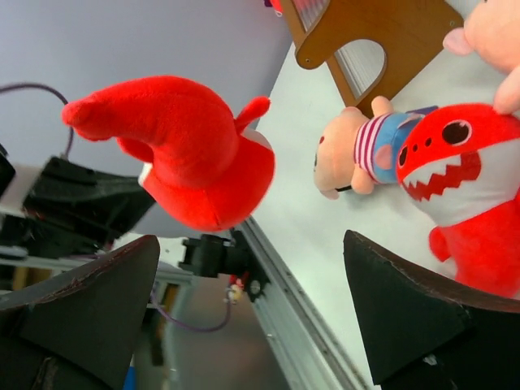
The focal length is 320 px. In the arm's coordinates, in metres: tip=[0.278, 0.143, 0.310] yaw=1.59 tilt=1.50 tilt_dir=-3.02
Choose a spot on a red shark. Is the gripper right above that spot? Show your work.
Red shark: at (459, 158)
Where the gripper would land: (519, 315)
Error right in the image ≈ 0.037 m (as if seen from straight overhead; perspective puts the point's pixel left of the landing spot)
Error up in the image ≈ 0.108 m
Image right, in the arm's axes = (cos(yaw), sin(yaw)) = (cos(1.59), sin(1.59)) = (-0.019, 1.000)
Image up, in the arm's axes = (-sin(yaw), cos(yaw)) = (-1.000, -0.019)
Move = error right × image right + error up × image up = 0.037 × (-0.019, 1.000) + 0.108 × (-1.000, -0.019) = (-0.109, 0.035) m
Target = tip + move = (0.278, 0.143) + (-0.109, 0.035) = (0.169, 0.178) m
Distance to move = √((-0.109)² + 0.035²) = 0.114 m
Lined up (within 0.02 m)? 0.114 ≥ 0.02, so no
